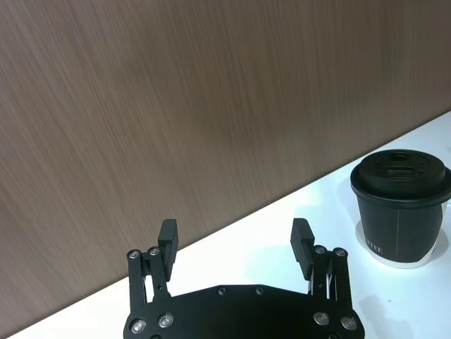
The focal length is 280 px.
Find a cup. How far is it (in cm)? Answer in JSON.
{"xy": [402, 205], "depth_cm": 24.2}
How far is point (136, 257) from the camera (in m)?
0.15
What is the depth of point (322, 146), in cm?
48.0
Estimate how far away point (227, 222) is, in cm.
44.1
